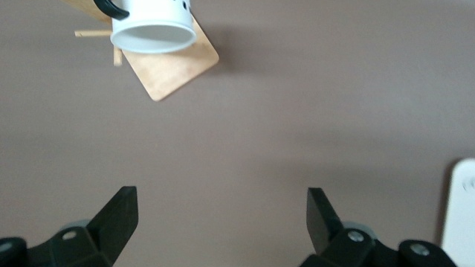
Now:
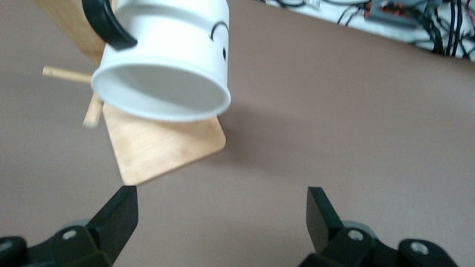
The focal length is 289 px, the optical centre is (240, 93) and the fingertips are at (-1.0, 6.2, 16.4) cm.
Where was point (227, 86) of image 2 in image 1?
[190, 28]
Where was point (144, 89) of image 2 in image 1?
[144, 36]
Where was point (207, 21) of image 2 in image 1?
out of view
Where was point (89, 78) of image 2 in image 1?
[107, 34]
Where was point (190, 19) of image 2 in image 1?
out of view
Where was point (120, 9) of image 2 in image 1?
out of view
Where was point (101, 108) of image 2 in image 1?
[121, 52]
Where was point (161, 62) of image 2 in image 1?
[147, 23]
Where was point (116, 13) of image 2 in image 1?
out of view
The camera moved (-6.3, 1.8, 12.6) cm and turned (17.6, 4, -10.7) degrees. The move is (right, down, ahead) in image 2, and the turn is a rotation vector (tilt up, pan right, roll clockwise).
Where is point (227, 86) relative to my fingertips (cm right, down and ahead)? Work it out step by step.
Same point in image 1: (190, 28)
Lens distortion: small
With the camera's turn undone = (190, 28) rotated by (-17.6, -4, 10.7) degrees = (175, 107)
Disparity in x = 175 - 227 = -52 px
Pixels from centre = 175 - 240 = -65 px
Depth = (focal length * move right - pixels from centre * move ahead) / disparity = (289 * (-6.3) - (-65) * 12.6) / (-52) = (-1820.7 - (-819)) / (-52) = -1001.7 / (-52) = 19.3 cm
Right of the camera = (x - centre x) * depth / focal length = (227 - 240) * 19.3 / 289 = -0.9 cm
Down from the camera = (y - centre y) * depth / focal length = (86 - 93) * 19.3 / 289 = -0.5 cm
From the fingertips = (right, down, depth) - fingertips = (-0.9, -0.5, 19.3) - (-1.0, 6.2, 16.4) = (0.1, -6.7, 2.9) cm
Would closing now pinch that exact spot? no
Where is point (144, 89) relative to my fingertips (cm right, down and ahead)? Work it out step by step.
Same point in image 1: (144, 36)
Lens distortion: small, but the shift is too small to rely on once the turn is undone
Estimated depth ~ 23.0 cm
Right of the camera = (x - centre x) * depth / focal length = (144 - 240) * 23.0 / 289 = -7.6 cm
Down from the camera = (y - centre y) * depth / focal length = (89 - 93) * 23.0 / 289 = -0.3 cm
From the fingertips = (right, down, depth) - fingertips = (-7.6, -0.3, 23.0) - (-1.0, 6.2, 16.4) = (-6.6, -6.5, 6.6) cm
Would closing now pinch that exact spot? no
